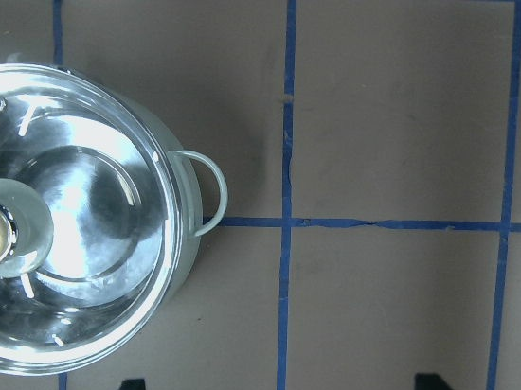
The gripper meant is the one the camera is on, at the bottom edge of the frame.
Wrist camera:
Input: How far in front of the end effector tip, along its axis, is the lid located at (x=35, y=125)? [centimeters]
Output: 25.0
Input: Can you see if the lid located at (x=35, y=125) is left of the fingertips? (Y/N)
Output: Y
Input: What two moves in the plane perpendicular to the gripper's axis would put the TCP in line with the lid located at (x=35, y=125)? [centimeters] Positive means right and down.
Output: (-20.3, -12.8)
